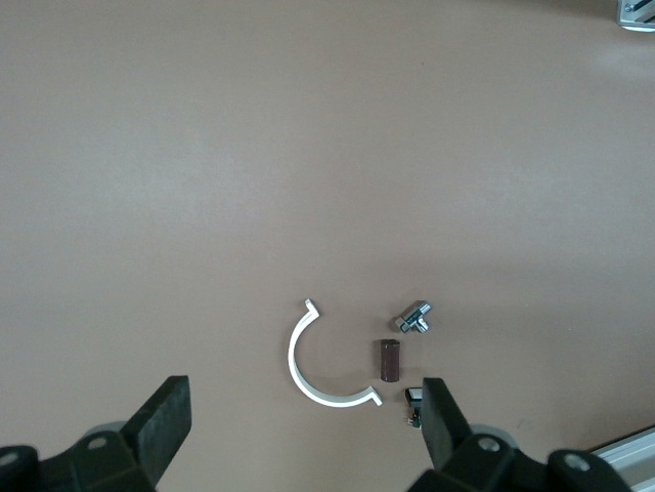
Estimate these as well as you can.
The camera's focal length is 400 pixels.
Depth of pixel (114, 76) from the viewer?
Around 0.583 m.
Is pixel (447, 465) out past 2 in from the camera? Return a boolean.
True
